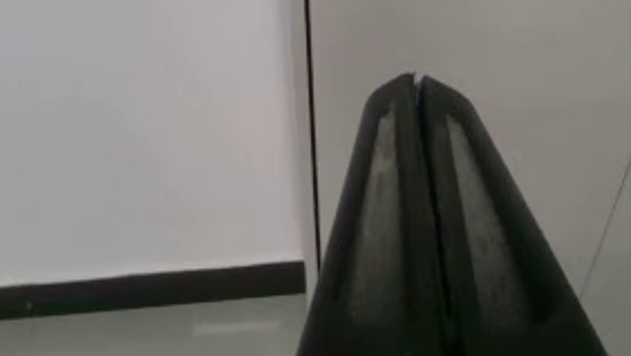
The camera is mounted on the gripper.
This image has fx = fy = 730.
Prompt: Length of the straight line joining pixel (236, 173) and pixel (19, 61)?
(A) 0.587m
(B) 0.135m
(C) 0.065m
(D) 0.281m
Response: (D) 0.281m

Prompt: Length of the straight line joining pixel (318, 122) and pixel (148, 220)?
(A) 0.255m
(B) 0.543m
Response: (B) 0.543m

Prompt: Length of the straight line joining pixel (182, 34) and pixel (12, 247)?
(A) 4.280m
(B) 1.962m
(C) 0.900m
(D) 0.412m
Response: (D) 0.412m

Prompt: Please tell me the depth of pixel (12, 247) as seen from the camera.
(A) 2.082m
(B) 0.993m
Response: (B) 0.993m

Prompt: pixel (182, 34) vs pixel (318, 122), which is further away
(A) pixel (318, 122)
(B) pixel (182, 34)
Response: (B) pixel (182, 34)

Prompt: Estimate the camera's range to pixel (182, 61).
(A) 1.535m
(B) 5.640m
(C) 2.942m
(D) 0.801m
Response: (D) 0.801m

